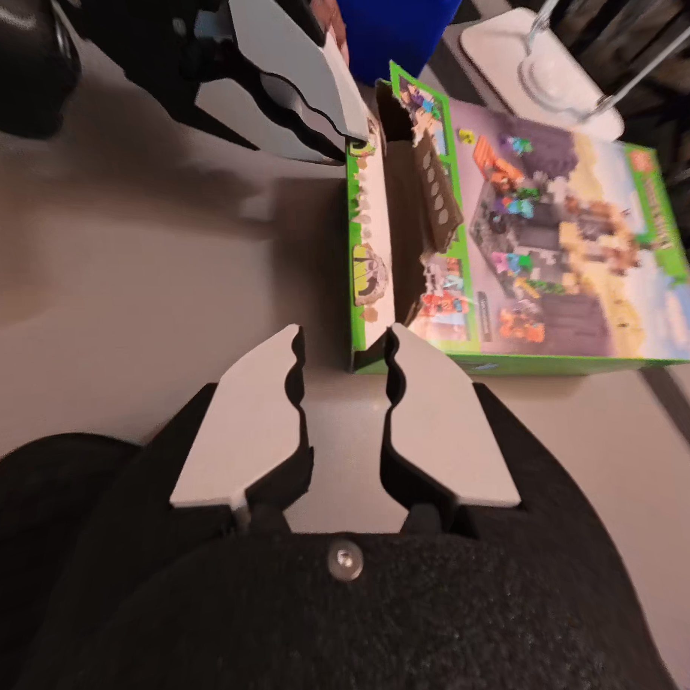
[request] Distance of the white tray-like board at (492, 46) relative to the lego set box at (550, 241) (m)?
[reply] About 0.36 meters.
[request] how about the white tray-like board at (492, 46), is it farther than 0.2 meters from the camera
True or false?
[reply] True.
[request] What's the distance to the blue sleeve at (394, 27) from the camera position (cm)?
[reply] About 27 centimeters.
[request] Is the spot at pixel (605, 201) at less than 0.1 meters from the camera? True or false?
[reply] False.
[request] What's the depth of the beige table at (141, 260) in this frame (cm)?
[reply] About 23 centimeters.
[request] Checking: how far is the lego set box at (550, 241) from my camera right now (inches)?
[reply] About 8 inches.
